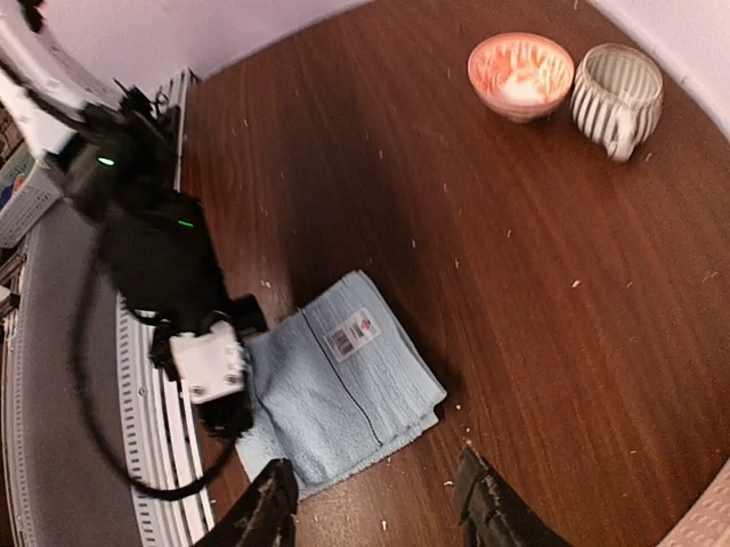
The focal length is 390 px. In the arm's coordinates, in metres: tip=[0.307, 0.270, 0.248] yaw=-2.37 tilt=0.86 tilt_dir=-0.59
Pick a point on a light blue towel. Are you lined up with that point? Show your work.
Light blue towel: at (346, 392)
Where the gripper would land, going straight down: (445, 445)
Offset right in the picture ≈ -0.084 m
Offset up in the picture ≈ 0.051 m
Picture right, in the arm's axes = (cos(yaw), sin(yaw)) = (cos(-2.37), sin(-2.37)) = (-0.717, -0.697)
Picture up, in the arm's axes = (-sin(yaw), cos(yaw)) = (0.697, -0.717)
Move = offset right * picture right + offset up * picture up = -0.084 * (-0.717, -0.697) + 0.051 * (0.697, -0.717) = (0.096, 0.022) m
Target = tip + move = (0.307, 0.270) + (0.096, 0.022) = (0.403, 0.292) m
Distance to move = sqrt(0.096^2 + 0.022^2) = 0.098 m
Lined up (within 0.02 m)? 0.098 >= 0.02, so no
